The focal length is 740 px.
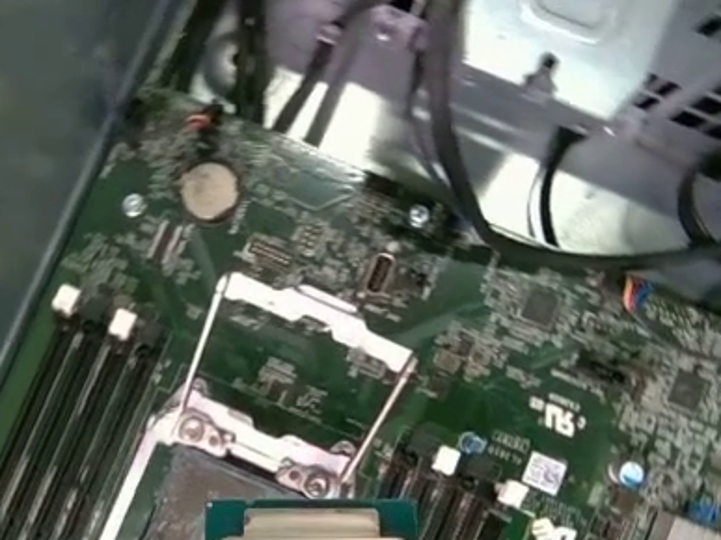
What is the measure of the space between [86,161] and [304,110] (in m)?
0.08

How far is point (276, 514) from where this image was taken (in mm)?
156

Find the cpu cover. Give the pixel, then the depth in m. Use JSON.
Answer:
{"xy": [317, 311], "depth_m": 0.260}

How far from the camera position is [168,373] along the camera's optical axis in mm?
251

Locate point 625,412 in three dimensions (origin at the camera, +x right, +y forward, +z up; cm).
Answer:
(9.1, 26.7, -5.0)

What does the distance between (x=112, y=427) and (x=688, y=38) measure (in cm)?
22.0

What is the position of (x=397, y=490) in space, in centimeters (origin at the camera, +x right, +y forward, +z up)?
(1.2, 24.9, -7.5)

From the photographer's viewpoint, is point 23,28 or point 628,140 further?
point 628,140

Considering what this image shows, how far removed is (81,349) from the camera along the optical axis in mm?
243

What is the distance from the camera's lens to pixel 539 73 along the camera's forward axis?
193 mm

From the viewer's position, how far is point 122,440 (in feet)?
0.80

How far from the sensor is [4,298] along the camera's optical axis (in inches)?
8.86

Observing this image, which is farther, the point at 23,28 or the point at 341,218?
the point at 341,218

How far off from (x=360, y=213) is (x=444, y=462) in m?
0.09

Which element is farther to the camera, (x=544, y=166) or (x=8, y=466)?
(x=544, y=166)

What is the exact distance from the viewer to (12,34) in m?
0.17

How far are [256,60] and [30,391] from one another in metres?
0.14

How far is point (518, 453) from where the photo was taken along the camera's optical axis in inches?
10.26
